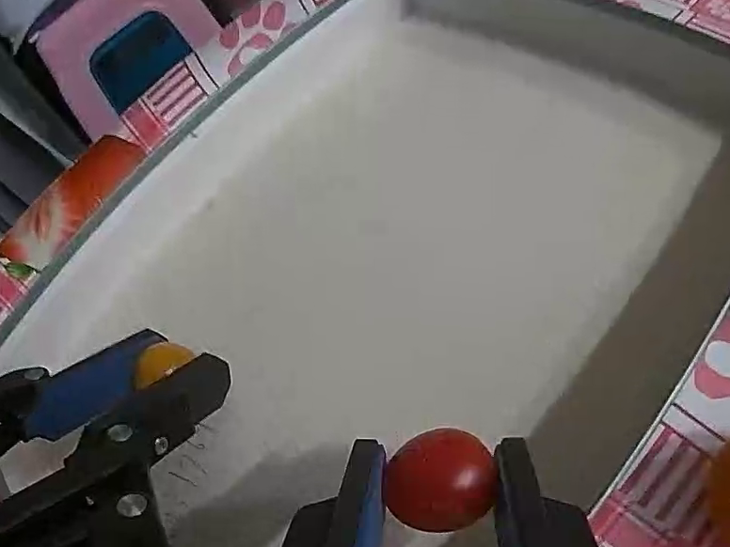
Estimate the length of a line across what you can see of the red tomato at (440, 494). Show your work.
Actual size ≈ 2.1 cm
Edge pixels: (440, 428), (440, 533)
Apparent size = 533 - 428 = 105 px
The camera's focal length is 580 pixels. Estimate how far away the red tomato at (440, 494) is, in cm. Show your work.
Distance = focal length * actual size / apparent size = 580 * 2.1 / 105 = 11.6 cm
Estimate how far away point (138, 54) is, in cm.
87.5
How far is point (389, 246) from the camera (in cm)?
20.8
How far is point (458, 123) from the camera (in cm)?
23.1
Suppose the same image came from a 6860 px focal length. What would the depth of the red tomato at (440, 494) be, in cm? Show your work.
Distance = focal length * actual size / apparent size = 6860 * 2.1 / 105 = 137.2 cm
